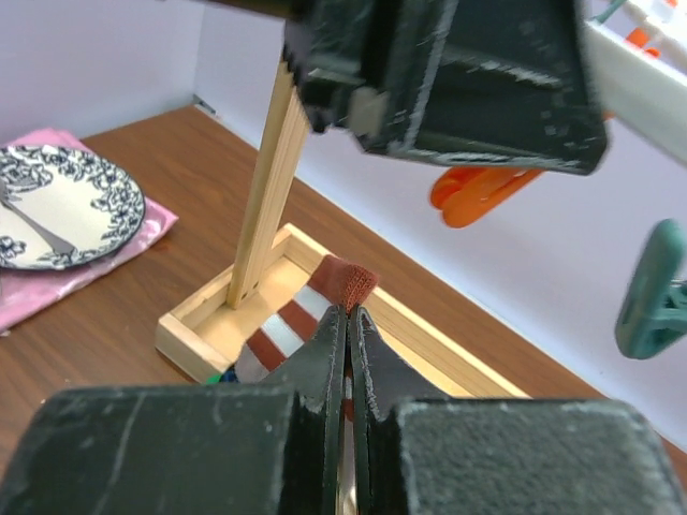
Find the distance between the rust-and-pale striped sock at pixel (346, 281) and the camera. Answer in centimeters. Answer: approximately 15.0 cm
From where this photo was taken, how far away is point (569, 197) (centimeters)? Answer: approximately 60.2 cm
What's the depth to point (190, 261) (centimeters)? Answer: approximately 56.1 cm
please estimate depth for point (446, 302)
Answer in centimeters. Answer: approximately 69.4 cm
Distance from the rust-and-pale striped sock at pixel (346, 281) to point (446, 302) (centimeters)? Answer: approximately 56.9 cm
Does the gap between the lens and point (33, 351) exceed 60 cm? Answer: no
